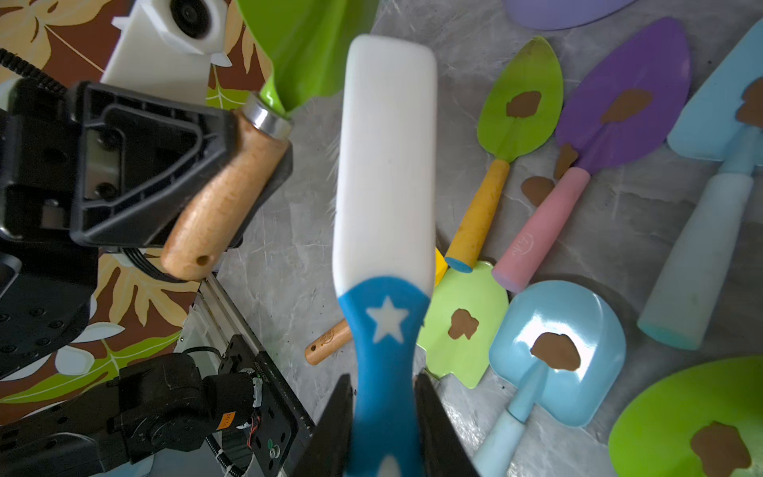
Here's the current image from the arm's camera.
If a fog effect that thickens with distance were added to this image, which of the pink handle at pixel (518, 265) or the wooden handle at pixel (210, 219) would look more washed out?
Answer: the pink handle
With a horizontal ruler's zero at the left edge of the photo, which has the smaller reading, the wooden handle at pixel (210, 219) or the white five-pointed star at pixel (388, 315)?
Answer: the wooden handle
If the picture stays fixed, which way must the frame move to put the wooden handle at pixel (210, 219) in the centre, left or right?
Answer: left
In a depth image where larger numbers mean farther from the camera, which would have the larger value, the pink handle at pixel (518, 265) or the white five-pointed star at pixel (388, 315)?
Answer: the pink handle
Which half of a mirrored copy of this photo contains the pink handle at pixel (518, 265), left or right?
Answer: left
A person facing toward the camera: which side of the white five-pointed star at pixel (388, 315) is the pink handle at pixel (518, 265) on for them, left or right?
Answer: left
